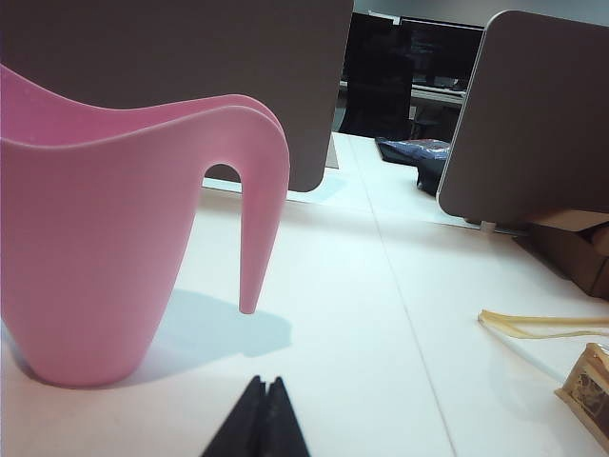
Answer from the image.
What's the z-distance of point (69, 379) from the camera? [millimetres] 312 mm
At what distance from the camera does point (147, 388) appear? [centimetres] 32.6 cm
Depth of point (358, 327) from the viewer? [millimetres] 442 mm
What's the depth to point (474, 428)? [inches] 13.4 in
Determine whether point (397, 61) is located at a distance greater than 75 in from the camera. Yes
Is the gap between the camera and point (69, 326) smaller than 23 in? Yes
